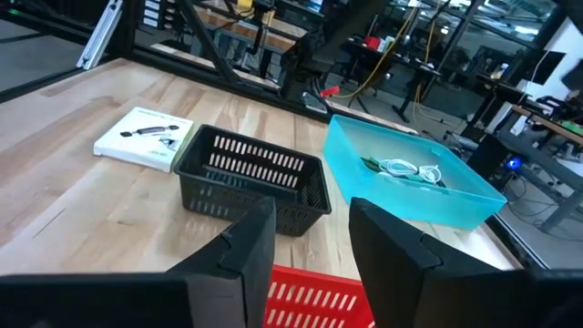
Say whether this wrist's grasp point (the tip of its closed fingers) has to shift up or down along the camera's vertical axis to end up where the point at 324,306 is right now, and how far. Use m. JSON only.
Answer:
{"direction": "down", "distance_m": 0.091}

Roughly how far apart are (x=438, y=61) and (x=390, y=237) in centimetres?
490.1

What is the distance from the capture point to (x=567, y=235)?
9.297ft

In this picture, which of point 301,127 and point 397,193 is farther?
point 301,127

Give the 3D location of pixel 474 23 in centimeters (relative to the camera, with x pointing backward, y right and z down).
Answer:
(-425.3, 267.4, -201.4)

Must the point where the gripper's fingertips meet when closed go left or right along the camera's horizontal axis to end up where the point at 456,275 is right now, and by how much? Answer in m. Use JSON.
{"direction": "right", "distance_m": 0.022}

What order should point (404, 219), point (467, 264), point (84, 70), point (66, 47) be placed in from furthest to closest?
point (66, 47), point (84, 70), point (404, 219), point (467, 264)

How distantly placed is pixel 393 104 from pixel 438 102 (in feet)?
2.165

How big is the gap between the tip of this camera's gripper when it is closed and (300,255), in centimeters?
21.2

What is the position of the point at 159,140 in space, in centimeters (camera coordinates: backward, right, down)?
(-36.8, -16.1, -2.7)

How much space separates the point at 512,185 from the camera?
10.544 feet

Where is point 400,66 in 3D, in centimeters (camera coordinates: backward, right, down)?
(-434.8, 162.8, -141.5)

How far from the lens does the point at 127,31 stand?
22.62 inches

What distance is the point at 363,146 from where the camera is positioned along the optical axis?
1.842 ft

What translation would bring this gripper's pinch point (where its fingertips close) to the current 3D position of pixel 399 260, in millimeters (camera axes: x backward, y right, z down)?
(37, 16, 5)

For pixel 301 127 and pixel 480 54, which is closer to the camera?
pixel 301 127

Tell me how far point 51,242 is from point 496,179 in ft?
12.334

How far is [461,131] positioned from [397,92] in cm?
108.6

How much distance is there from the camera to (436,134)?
4203mm

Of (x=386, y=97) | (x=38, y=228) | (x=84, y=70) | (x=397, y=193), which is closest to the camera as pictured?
(x=38, y=228)

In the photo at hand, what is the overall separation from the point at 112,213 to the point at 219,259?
257 millimetres

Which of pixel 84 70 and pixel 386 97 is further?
pixel 386 97

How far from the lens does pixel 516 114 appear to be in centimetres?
339.1

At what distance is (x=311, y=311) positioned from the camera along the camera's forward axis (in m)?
0.224

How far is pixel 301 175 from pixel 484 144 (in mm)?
3649

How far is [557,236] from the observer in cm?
274.3

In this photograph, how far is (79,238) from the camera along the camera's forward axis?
0.789ft
